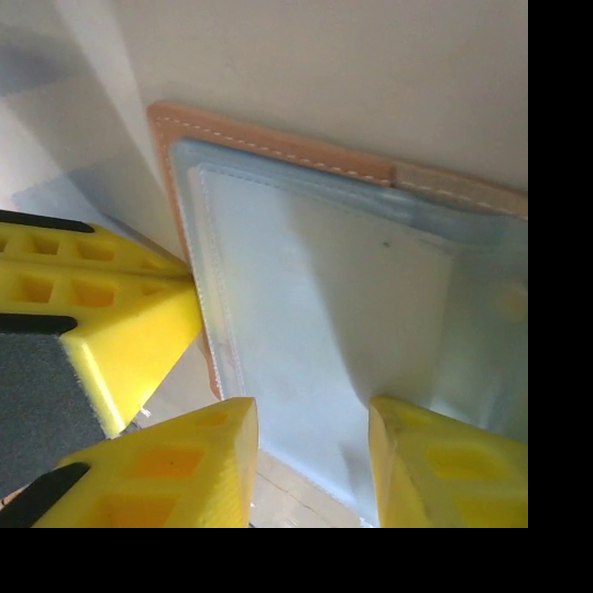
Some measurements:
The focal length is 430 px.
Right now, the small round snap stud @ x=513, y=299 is 50 mm from the gripper tips.
